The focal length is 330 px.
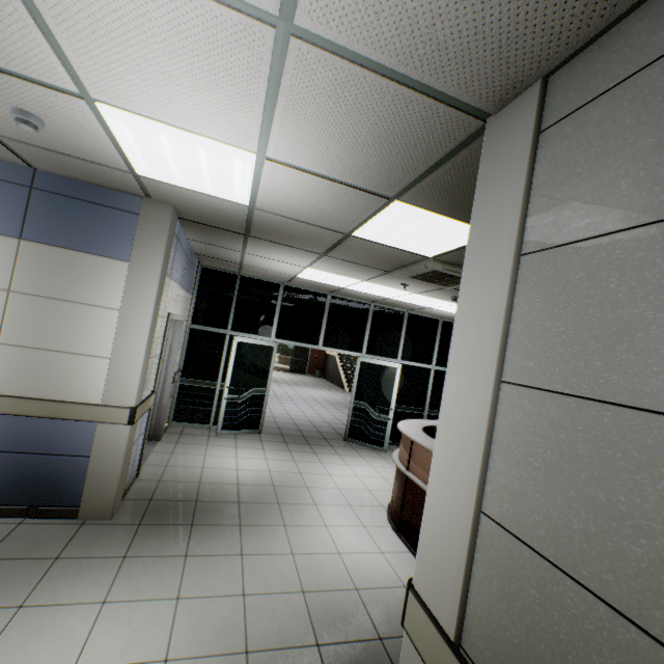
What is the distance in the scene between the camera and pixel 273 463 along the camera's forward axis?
18.4 feet

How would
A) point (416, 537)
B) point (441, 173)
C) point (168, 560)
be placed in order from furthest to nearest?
point (416, 537) > point (168, 560) > point (441, 173)

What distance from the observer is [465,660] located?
3.74ft

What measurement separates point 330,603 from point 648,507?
2.84 metres

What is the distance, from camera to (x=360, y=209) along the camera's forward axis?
2.77 metres

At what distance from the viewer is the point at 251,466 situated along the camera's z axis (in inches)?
209

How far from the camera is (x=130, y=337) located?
11.1ft

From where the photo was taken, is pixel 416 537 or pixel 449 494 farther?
pixel 416 537

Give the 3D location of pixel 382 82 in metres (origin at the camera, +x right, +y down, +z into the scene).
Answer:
(0.22, -1.08, 1.44)

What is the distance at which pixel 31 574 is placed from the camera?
2.55 metres

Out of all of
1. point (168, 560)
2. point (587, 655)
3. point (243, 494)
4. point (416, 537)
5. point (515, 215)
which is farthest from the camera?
point (243, 494)

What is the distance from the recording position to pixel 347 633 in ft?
8.26

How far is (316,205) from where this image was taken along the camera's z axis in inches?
113

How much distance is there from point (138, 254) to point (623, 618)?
13.2 feet

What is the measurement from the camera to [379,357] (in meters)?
7.89

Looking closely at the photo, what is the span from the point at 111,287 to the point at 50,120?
1525 millimetres

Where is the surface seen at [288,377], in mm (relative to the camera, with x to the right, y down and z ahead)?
(-2349, 2462, 18109)

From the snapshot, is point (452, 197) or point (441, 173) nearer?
point (441, 173)

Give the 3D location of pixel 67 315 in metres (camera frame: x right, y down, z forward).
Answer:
(-2.59, -0.16, 3.26)

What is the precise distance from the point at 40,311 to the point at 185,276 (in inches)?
87.4

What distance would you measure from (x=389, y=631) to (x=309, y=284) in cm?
555

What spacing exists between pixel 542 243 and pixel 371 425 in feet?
22.1

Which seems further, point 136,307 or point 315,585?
point 136,307
